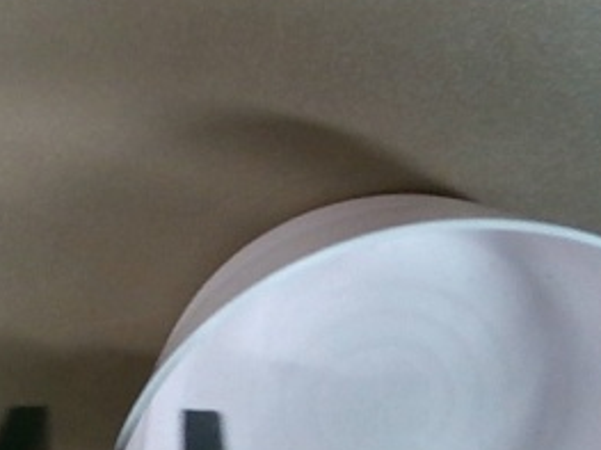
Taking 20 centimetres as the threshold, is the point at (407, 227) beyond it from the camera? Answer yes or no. No
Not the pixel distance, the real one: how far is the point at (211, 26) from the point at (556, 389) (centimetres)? About 10.6 centimetres
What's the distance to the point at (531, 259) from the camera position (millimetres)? About 187 millimetres
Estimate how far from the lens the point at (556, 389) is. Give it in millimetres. About 199 millimetres
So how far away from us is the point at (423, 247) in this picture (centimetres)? About 18.5 centimetres
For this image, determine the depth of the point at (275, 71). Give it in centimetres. About 17.2 centimetres
